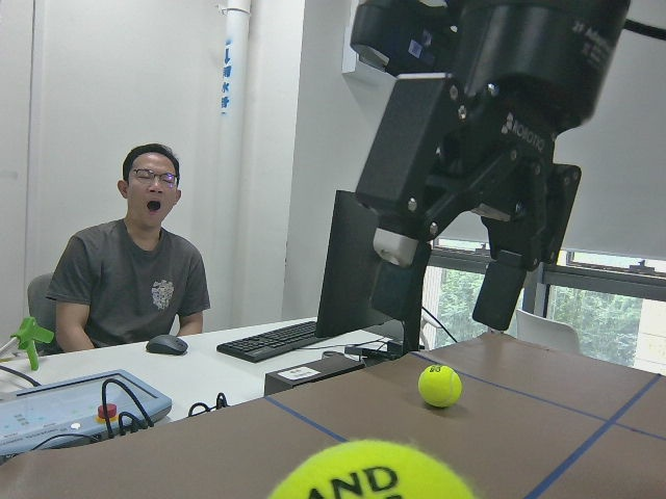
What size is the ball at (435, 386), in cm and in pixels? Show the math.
Real span ≈ 6.8 cm
Endpoints: (418, 386), (461, 386)
Apparent span = 461 - 418 = 43 px
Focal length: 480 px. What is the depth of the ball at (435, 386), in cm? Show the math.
Distance = focal length × real span / apparent span = 480 × 6.8 / 43 = 75.9 cm
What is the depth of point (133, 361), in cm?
116.0
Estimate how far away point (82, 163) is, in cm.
215.3
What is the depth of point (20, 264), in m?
2.041
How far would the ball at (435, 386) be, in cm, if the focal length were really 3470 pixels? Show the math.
Distance = focal length × real span / apparent span = 3470 × 6.8 / 43 = 548.7 cm
